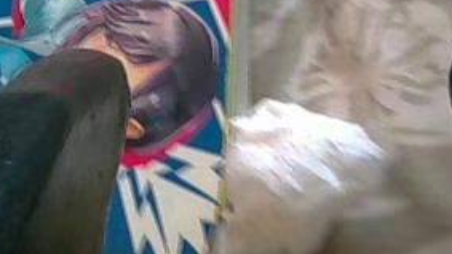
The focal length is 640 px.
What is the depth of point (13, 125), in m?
0.065
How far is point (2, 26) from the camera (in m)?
0.214
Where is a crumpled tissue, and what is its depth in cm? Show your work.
Pixel: (289, 182)
Edges: (210, 252), (339, 119)
Apparent size = √((339 - 210)² + (252 - 119)²) = 185 px
True size ≈ 5.2 cm
Depth = focal length × true size / apparent size = 640 × 5.2 / 185 = 18.0 cm
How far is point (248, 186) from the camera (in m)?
0.181
